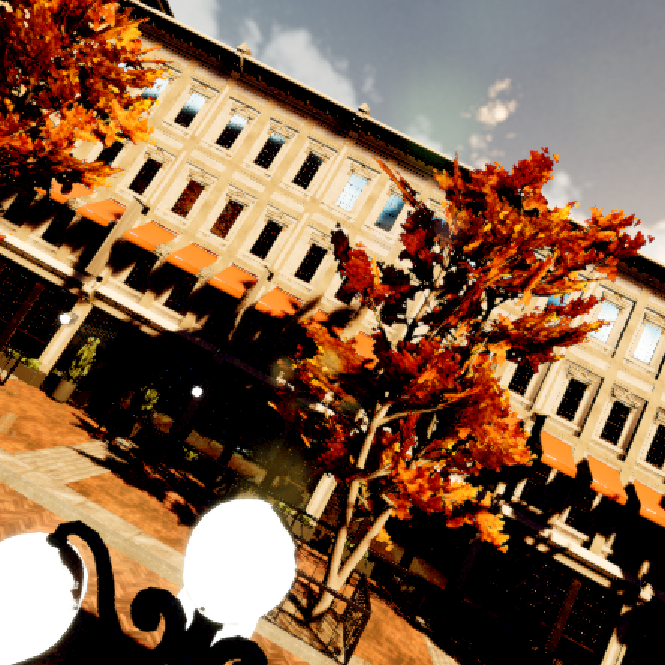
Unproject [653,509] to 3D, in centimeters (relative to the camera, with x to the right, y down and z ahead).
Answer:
(981, 536, 1445)

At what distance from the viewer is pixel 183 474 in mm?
14992

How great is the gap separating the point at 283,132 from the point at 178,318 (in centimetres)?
774

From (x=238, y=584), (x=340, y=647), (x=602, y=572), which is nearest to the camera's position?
(x=238, y=584)

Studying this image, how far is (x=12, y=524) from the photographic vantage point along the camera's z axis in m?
8.13

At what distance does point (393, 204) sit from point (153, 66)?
10536 mm

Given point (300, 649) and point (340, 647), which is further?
point (340, 647)

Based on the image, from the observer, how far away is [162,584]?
8.70 meters

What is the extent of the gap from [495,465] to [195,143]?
1481cm

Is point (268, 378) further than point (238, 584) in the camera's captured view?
Yes

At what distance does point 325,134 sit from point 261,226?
4.25 meters

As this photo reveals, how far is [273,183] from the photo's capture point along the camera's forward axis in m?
17.0

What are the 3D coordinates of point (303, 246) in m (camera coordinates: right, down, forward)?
(-1.00, -3.10, 16.87)

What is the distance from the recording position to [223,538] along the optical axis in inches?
40.5

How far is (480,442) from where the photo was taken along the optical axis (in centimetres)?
976

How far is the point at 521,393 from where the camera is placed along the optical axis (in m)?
16.0

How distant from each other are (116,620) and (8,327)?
18.6m

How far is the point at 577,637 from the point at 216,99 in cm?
2167

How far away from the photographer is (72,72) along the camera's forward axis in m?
10.2

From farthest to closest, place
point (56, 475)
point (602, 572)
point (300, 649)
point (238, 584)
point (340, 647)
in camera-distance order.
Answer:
1. point (602, 572)
2. point (56, 475)
3. point (340, 647)
4. point (300, 649)
5. point (238, 584)

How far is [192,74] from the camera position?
17713 mm

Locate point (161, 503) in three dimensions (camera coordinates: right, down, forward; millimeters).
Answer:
(-4046, 4031, 11822)

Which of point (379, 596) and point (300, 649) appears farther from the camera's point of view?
point (379, 596)
